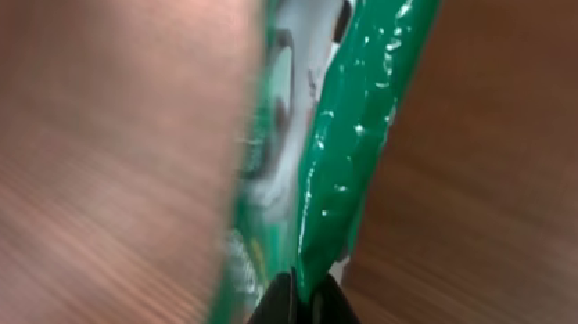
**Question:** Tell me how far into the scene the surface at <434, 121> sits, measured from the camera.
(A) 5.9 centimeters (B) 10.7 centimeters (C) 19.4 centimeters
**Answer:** C

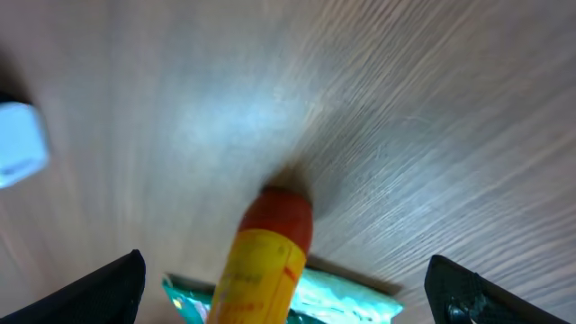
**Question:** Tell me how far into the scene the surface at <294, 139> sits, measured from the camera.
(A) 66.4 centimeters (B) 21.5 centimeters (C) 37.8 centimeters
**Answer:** B

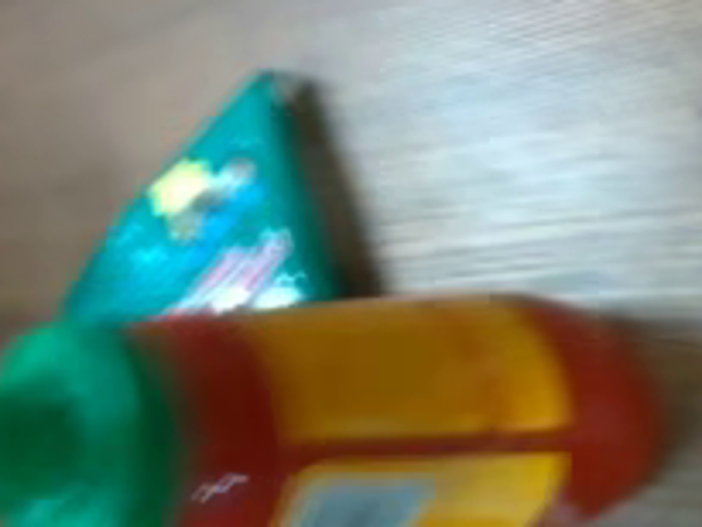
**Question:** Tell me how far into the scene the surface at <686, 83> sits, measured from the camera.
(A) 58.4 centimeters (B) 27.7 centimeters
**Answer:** B

